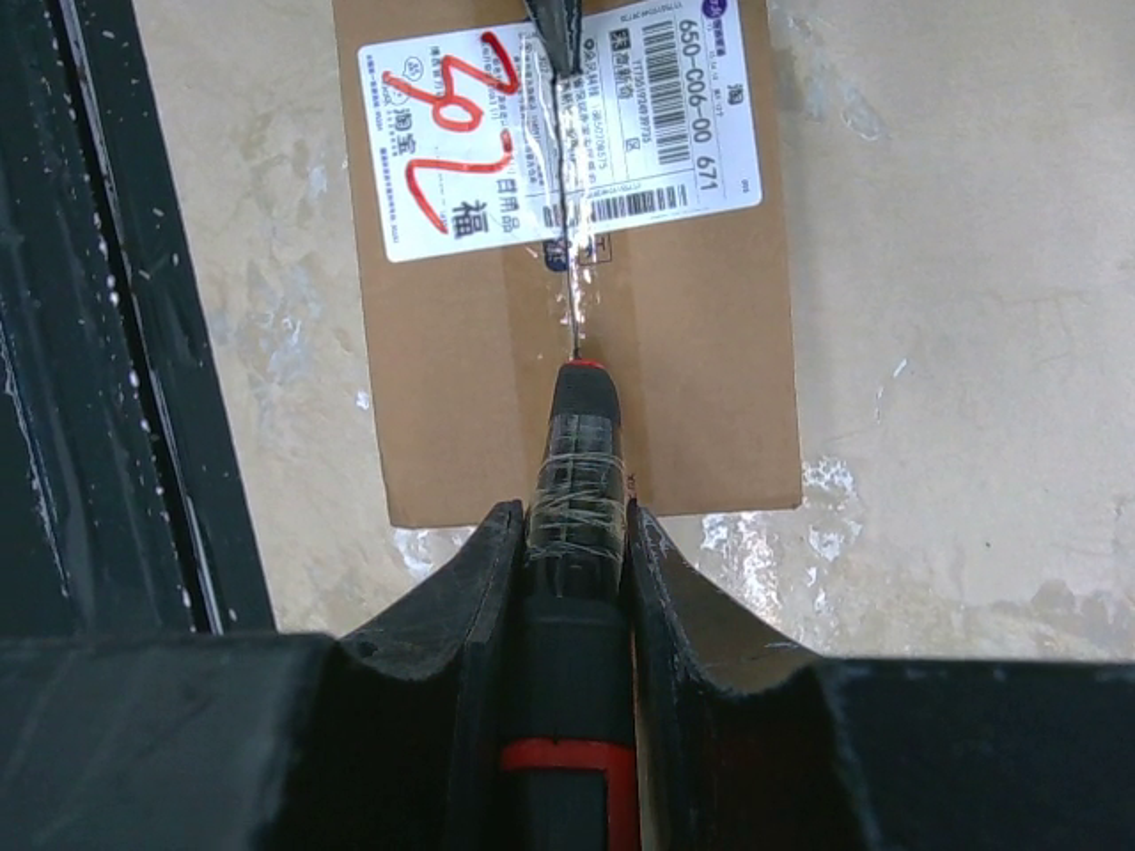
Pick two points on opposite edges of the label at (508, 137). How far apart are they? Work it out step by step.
Real size ≈ 12.9 cm
Edge pixels: (372, 157), (749, 104)
Apparent size = sqrt((749 - 372)^2 + (157 - 104)^2) = 381 px
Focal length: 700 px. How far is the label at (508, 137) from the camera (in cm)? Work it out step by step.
Depth = focal length * real size / apparent size = 700 * 12.9 / 381 = 23.7 cm
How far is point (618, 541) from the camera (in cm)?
12.3
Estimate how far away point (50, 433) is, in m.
0.350
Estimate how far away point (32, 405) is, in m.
0.350
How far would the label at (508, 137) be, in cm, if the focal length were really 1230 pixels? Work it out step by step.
Depth = focal length * real size / apparent size = 1230 * 12.9 / 381 = 41.6 cm
